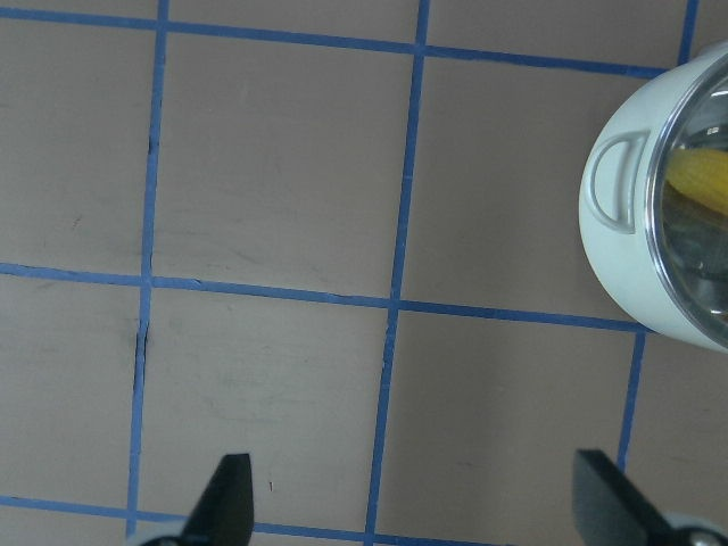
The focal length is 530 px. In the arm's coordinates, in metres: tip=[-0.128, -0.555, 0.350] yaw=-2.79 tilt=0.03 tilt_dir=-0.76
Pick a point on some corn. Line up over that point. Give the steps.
Corn: at (698, 170)
Going straight down, the gripper lands at: (385, 307)
Gap right in the image ~ 0.243 m
Gap up in the image ~ 0.117 m
Image right, in the arm's axes = (cos(yaw), sin(yaw)) = (cos(-2.79), sin(-2.79)) = (-0.939, -0.344)
Image up, in the arm's axes = (-sin(yaw), cos(yaw)) = (0.344, -0.939)
Move = gap right * image right + gap up * image up = 0.243 * (-0.939, -0.344) + 0.117 * (0.344, -0.939) = (-0.188, -0.193) m
New position = tip + move = (-0.128, -0.555) + (-0.188, -0.193) = (-0.316, -0.748) m
Distance to move = sqrt((-0.188)**2 + (-0.193)**2) = 0.269 m
Already lined up (within 0.02 m)? 0.269 >= 0.02, so no
